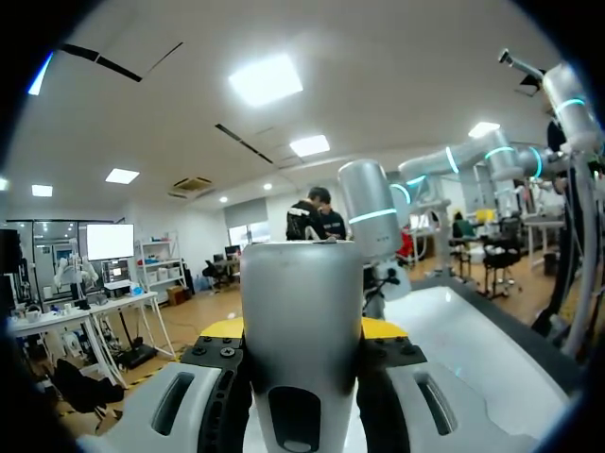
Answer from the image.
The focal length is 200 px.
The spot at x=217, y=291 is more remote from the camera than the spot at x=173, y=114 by 3.1 m.
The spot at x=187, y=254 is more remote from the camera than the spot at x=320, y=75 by 2.9 m.
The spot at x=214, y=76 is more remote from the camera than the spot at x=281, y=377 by 1.2 m.
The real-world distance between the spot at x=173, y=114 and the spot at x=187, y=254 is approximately 3.9 m.
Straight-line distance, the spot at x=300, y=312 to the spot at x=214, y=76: 2.1 m.
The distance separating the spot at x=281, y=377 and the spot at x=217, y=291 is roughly 5.3 m.
